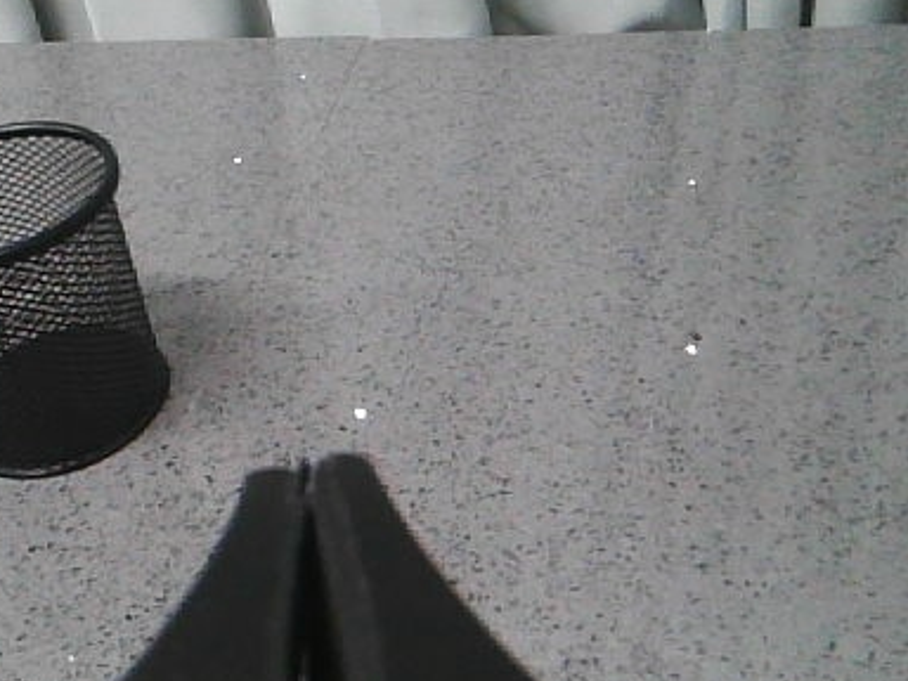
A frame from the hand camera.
what sideways move puts the gripper in line with the bucket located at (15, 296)? Use a full sentence. I need to move sideways to line up with the bucket, and the move is 9.0 centimeters to the left.
By how much should the gripper move forward to bring its tips level with the bucket? Use a full sentence. In the gripper's forward direction, the gap from the tips to the bucket measures 23.5 centimeters.
